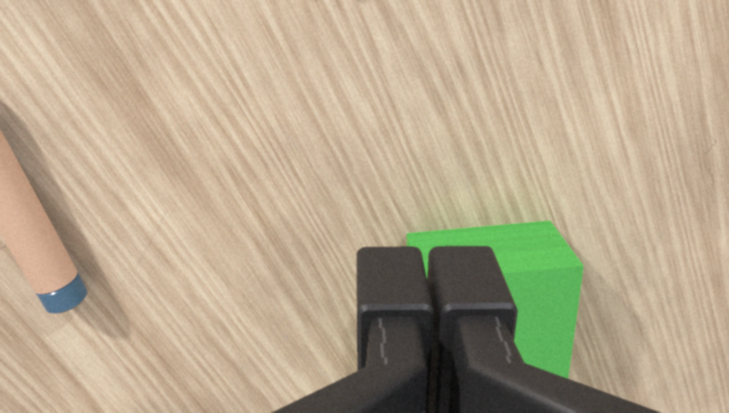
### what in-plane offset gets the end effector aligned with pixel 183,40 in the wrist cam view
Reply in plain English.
5.9 centimetres left and 2.3 centimetres up to line up with pixel 183,40.

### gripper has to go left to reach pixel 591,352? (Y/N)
N

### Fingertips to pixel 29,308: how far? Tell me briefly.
Roughly 17.3 centimetres.

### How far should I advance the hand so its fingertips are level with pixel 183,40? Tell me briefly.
About 10.3 centimetres, forward only.

